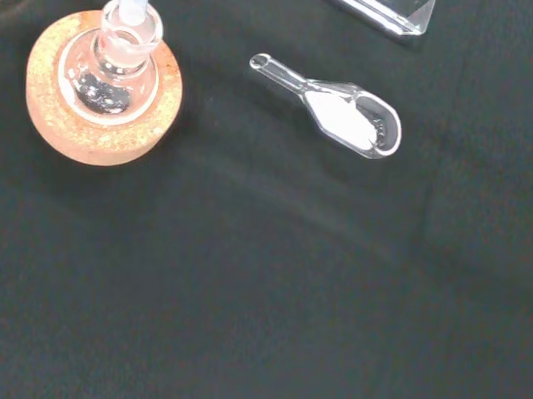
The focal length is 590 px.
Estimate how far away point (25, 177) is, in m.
0.31
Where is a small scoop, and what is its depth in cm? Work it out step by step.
Pixel: (349, 113)
Endpoints: (252, 59), (399, 143)
Size in pixels = √((399 − 252)² + (143 − 59)²) = 169 px
Actual size ≈ 10.8 cm
Distance from the camera = focal length × actual size / size in pixels = 590 × 10.8 / 169 = 37.7 cm
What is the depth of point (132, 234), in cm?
32.2
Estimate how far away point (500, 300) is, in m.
0.39
